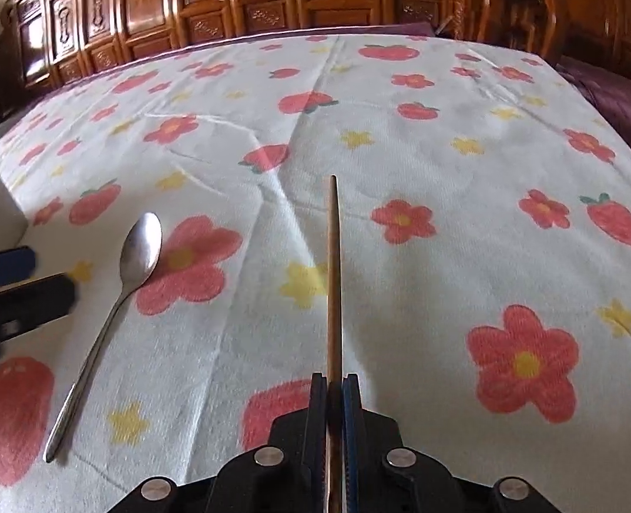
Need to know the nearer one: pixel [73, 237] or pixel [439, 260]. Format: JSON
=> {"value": "pixel [439, 260]"}
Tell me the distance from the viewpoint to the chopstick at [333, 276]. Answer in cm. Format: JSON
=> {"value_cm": 16.4}
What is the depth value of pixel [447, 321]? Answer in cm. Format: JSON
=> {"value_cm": 14.8}
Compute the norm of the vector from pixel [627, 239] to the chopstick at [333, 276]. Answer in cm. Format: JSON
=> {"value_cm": 19.5}
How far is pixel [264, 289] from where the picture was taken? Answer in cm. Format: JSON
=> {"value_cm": 17.0}
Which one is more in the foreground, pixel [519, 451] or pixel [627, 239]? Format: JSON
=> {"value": "pixel [519, 451]"}
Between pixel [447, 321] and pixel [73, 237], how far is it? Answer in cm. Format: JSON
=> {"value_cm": 24.9}
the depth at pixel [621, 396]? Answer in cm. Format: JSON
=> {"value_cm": 11.0}
